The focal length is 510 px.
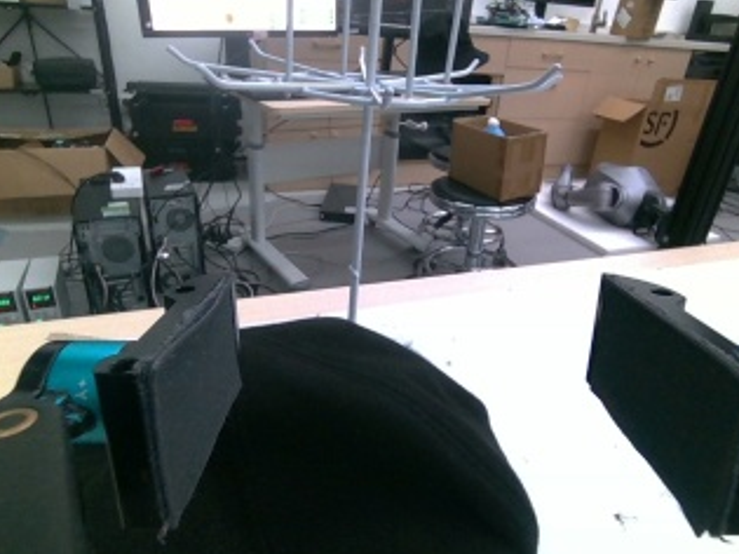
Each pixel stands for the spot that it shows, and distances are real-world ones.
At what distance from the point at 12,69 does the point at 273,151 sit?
4.905 feet

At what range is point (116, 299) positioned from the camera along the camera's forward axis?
1440 millimetres

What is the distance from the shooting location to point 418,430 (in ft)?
0.610

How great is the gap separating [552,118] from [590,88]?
10.77 inches

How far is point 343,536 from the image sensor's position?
0.184 meters

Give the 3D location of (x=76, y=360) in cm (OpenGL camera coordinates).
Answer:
(-4.4, -1.3, -7.6)

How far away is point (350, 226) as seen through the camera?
7.655 feet

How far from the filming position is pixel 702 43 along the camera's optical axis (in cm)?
305.4

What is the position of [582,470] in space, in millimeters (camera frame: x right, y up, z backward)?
(132, -120, -313)

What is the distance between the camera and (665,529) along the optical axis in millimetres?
279

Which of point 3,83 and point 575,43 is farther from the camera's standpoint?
point 575,43

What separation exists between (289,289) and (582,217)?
5.142ft

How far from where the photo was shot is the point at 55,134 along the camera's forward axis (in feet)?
7.653

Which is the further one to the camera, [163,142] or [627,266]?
[163,142]

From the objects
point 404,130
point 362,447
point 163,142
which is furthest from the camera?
point 163,142

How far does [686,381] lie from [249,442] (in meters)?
0.145

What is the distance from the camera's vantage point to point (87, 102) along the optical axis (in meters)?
2.566

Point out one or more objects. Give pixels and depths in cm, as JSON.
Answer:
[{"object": "cap", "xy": [362, 456], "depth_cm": 18.4}]
